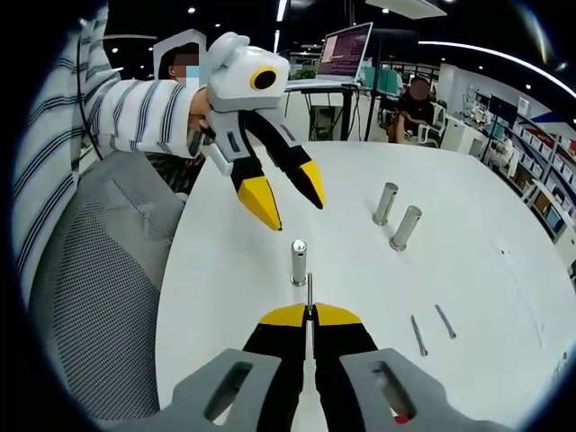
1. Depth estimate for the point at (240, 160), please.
I'd estimate 15.3 centimetres.
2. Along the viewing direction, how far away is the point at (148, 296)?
Its depth is about 18.3 centimetres.
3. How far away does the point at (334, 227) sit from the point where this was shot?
The point at (334, 227) sits about 27.0 centimetres away.
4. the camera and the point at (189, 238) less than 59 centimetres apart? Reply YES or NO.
YES
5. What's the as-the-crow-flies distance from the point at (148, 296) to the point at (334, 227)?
Best guess: 28.9 centimetres.
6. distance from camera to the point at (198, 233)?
The camera is 25.6 centimetres from the point at (198, 233).
